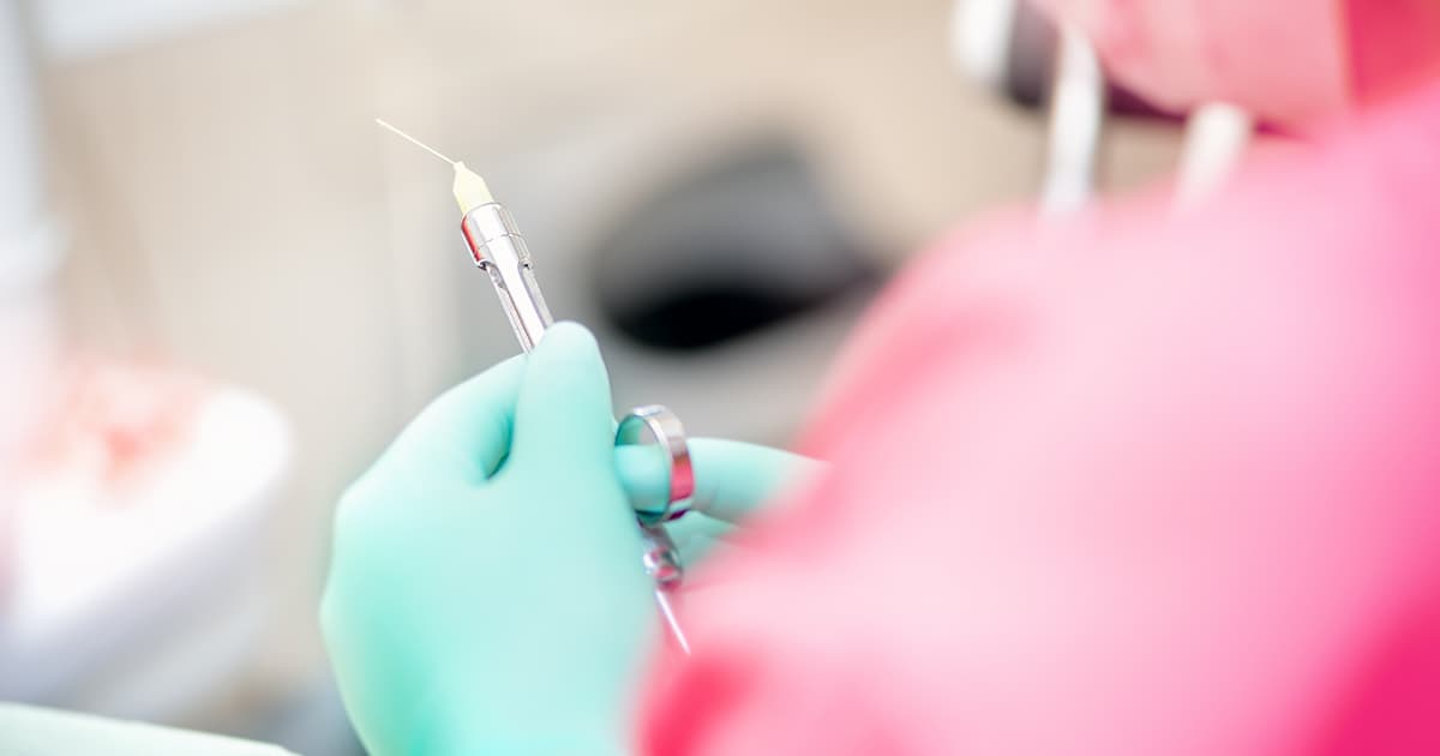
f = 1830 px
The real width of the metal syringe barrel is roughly 0.4 inches.
